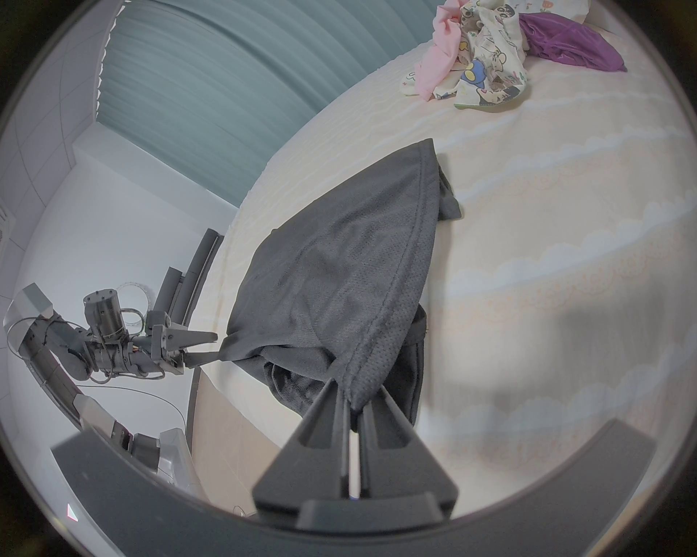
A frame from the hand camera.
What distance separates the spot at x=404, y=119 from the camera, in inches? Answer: Around 8.8 inches.
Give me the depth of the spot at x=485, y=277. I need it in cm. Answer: Around 9.5 centimeters.
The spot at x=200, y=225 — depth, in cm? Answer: Around 193.6 centimeters.
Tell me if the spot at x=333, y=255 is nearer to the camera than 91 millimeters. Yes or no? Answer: No.
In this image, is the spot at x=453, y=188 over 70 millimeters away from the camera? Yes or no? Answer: Yes.
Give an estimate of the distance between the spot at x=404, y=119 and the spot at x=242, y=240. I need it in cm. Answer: Around 55.8 centimeters.
